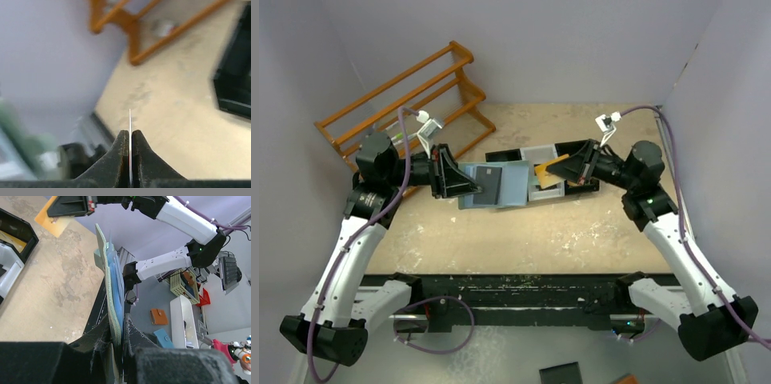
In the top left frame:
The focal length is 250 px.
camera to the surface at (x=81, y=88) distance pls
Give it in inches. 34.7
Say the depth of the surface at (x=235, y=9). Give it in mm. 524
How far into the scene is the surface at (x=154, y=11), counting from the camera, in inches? 30.0
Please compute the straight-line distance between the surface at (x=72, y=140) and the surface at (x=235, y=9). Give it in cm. 67.9
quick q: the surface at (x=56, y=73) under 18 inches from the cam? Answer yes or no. no
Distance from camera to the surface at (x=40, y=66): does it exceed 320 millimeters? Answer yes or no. yes
